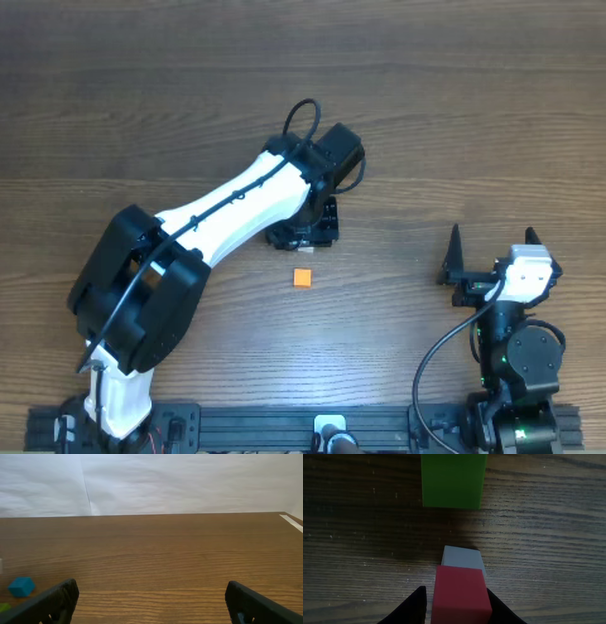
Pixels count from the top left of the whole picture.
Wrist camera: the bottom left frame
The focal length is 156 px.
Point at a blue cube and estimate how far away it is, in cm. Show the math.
Location: (21, 586)
Endpoints: (14, 579), (29, 594)
Span in pixels = √((29 - 14)² + (594 - 579)²) = 21 px
Physical span ≈ 4.1 cm
Depth = focal length · physical span / span in pixels = 156 · 4.1 / 21 = 30.5 cm
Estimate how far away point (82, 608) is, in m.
0.28
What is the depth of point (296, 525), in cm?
54.4
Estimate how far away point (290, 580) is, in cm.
33.1
